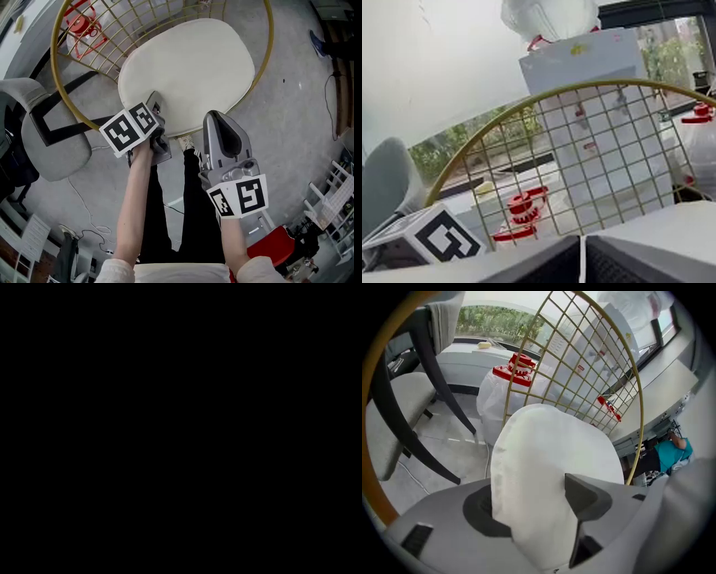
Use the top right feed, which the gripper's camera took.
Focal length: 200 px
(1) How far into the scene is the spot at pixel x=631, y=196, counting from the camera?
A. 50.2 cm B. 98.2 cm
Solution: A
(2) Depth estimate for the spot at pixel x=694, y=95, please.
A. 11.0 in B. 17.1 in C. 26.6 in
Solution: A
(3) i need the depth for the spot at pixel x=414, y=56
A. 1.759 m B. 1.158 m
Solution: B
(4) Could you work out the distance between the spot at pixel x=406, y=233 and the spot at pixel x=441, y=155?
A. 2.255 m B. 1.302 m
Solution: B
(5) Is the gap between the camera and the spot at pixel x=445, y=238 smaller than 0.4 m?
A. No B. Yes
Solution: B
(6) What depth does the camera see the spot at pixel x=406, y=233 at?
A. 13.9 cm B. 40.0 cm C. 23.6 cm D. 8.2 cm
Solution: A
